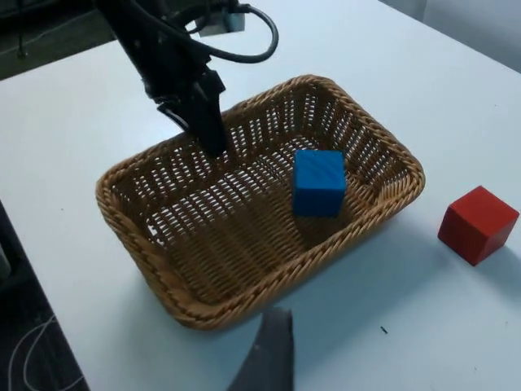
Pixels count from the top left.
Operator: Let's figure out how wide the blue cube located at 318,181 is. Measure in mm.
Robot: 54
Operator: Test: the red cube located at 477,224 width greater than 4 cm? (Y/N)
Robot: Y
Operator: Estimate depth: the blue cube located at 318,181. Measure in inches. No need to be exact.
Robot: 20
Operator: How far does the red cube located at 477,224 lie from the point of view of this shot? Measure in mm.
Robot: 485
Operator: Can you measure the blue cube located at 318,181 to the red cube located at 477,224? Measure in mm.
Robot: 159
